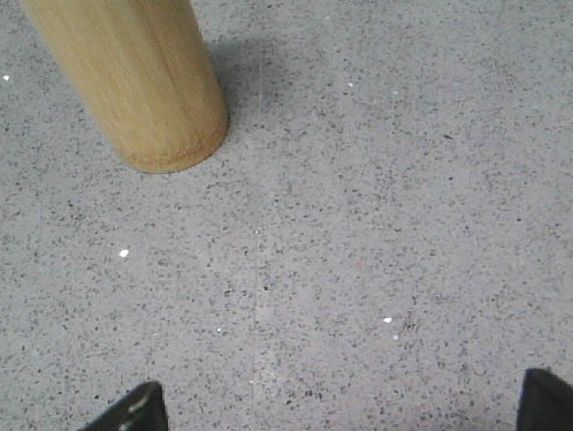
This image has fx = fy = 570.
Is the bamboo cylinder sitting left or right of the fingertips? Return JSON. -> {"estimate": "left"}
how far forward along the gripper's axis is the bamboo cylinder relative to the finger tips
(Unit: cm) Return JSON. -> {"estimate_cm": 20.4}
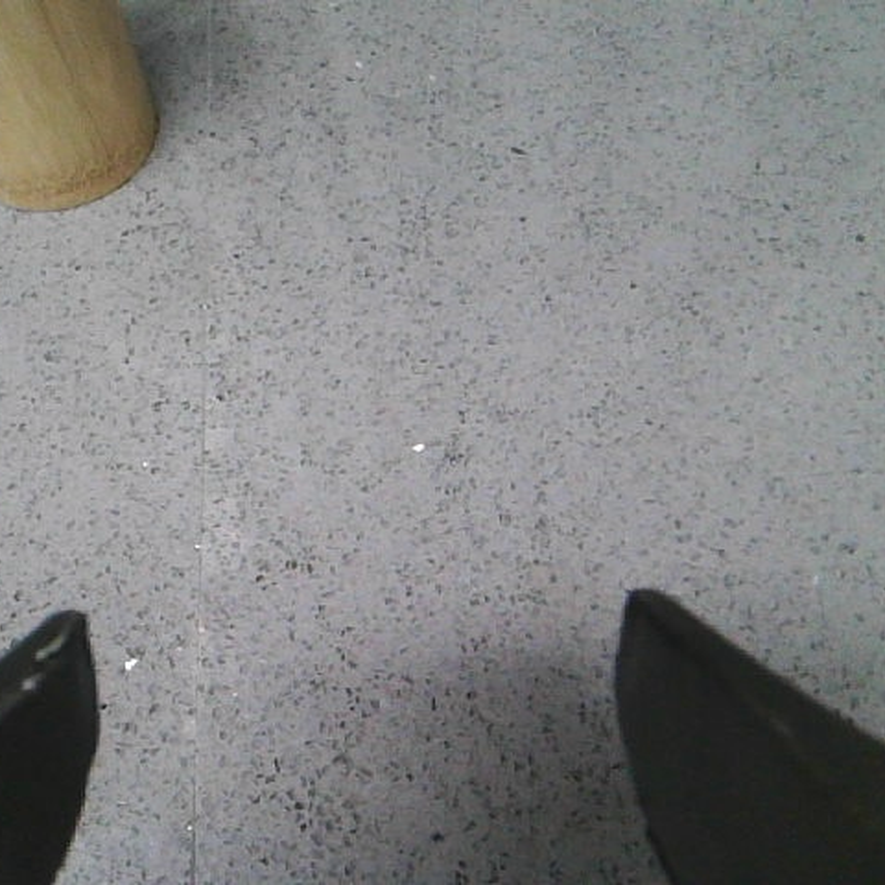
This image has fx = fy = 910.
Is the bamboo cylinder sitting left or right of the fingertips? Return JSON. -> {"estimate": "left"}
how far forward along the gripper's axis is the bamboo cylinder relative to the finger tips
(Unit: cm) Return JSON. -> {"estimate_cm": 22.3}
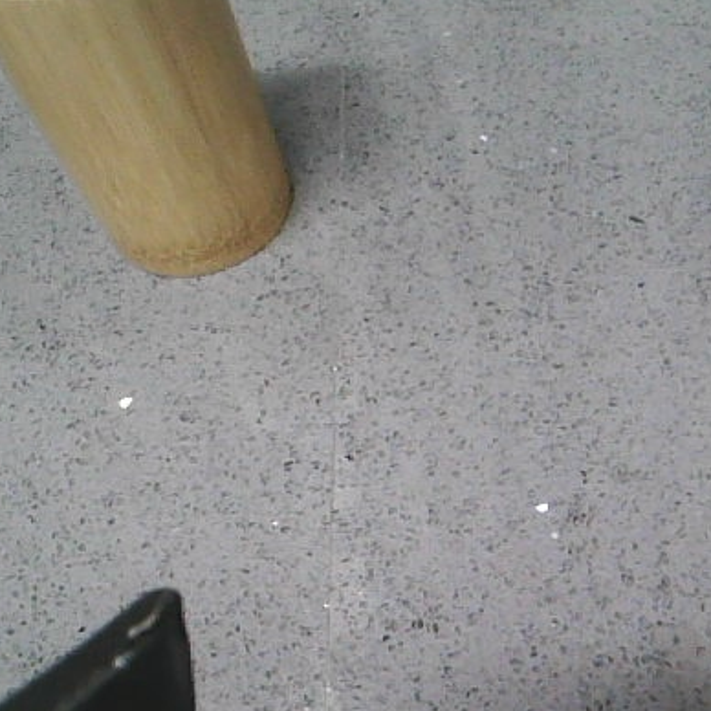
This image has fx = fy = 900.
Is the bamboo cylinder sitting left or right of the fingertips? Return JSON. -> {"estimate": "left"}
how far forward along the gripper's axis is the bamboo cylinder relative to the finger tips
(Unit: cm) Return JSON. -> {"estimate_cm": 20.0}
